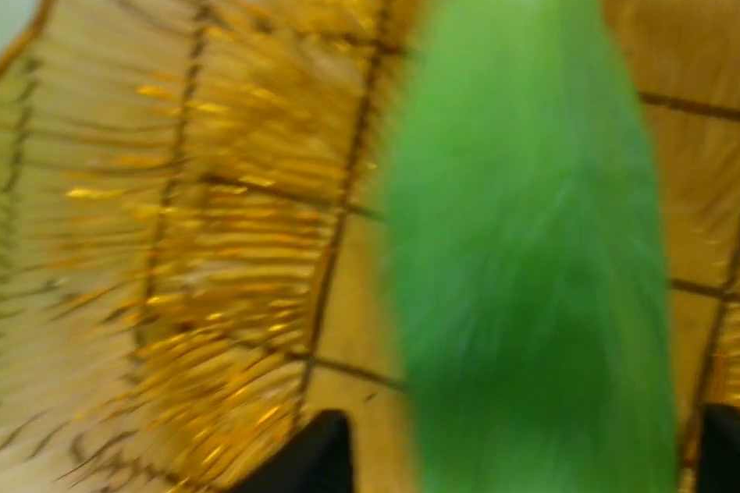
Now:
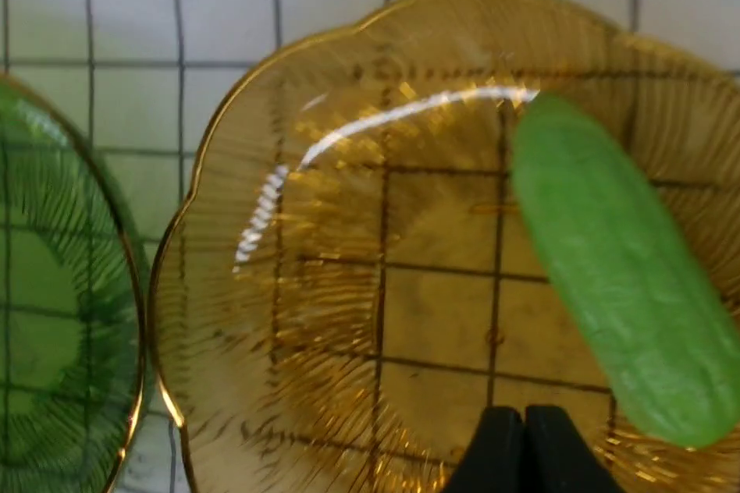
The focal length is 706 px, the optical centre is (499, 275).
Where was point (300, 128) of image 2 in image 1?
out of view
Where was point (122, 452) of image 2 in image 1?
out of view
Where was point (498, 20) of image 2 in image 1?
out of view
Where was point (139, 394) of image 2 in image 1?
out of view
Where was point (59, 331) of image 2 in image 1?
out of view
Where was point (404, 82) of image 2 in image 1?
out of view
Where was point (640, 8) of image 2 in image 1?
out of view
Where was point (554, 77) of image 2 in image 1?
out of view
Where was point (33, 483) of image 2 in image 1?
out of view
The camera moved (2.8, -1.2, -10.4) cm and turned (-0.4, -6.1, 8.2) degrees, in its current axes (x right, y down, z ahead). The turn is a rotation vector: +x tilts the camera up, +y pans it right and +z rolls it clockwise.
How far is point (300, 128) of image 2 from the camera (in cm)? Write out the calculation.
Same point in image 1: out of view, so can't triangulate
Depth ≈ 26.7 cm
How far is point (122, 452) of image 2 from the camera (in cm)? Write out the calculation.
Same point in image 1: out of view, so can't triangulate
Depth ≈ 30.4 cm
